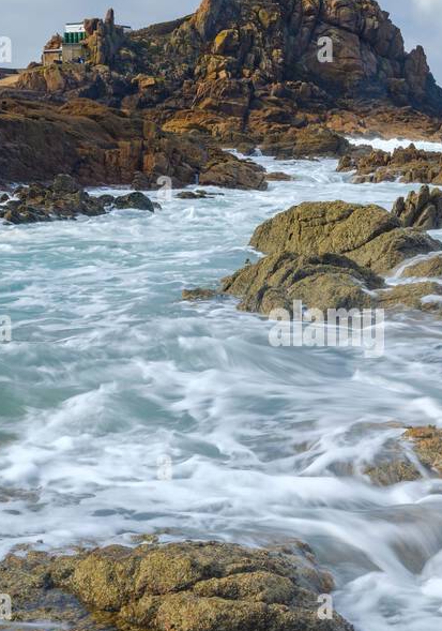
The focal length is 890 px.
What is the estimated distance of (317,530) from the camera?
7.03 m

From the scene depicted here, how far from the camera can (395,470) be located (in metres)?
8.11

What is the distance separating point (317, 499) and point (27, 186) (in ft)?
96.5

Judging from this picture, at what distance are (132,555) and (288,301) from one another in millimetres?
9810

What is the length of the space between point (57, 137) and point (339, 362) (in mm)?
28468

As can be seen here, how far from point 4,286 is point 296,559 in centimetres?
1540

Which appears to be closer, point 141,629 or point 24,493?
point 141,629

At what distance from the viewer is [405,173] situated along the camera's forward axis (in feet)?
122

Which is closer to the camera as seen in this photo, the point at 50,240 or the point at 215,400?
the point at 215,400

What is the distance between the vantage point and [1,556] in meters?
6.33

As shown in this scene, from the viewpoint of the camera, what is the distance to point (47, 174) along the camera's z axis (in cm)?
3782

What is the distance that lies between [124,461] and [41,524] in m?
1.86

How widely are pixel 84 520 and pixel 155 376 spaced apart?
5.28m

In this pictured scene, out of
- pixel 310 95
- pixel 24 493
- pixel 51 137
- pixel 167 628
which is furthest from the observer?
pixel 310 95

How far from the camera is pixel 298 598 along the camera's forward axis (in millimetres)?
5127

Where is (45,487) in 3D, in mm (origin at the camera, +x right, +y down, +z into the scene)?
(-1518, 1510, 7895)

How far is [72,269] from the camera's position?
22328mm

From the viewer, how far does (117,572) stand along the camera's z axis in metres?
5.61

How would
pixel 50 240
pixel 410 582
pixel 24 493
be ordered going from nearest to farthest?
1. pixel 410 582
2. pixel 24 493
3. pixel 50 240

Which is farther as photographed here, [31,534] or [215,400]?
[215,400]

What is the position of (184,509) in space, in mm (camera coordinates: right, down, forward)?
(-303, 1631, 7464)

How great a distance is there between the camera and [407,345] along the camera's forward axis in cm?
1317

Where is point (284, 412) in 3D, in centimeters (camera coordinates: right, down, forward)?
(76, 117, 1056)
